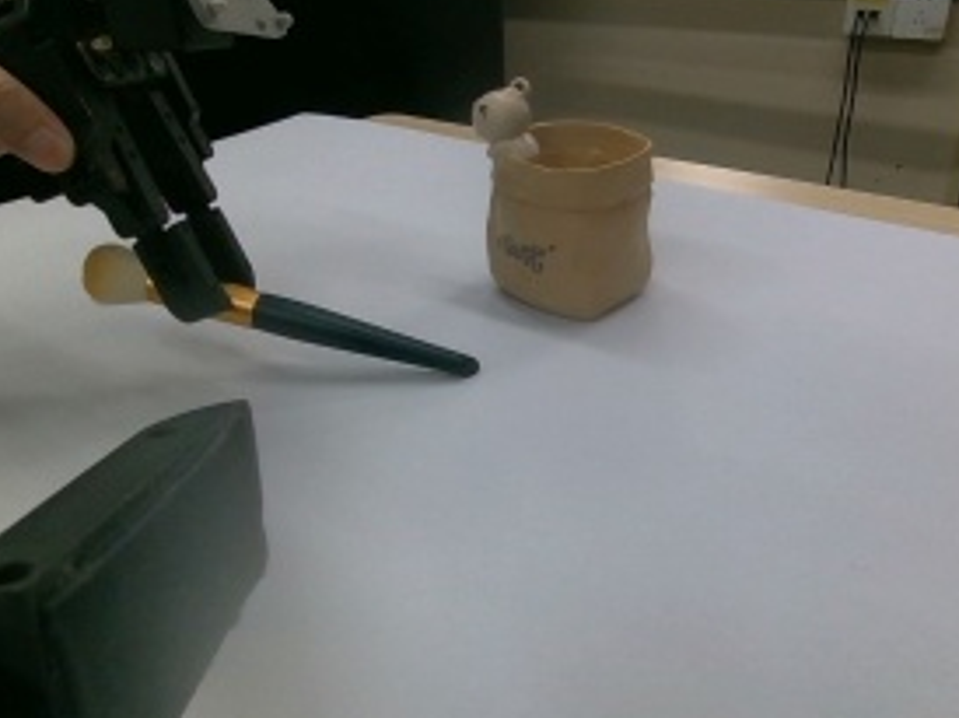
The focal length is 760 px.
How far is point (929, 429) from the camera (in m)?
0.288
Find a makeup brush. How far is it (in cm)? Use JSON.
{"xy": [117, 281], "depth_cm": 31.1}
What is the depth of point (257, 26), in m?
0.287
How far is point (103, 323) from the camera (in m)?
0.390
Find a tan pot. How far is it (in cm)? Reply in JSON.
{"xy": [572, 194], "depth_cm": 33.4}
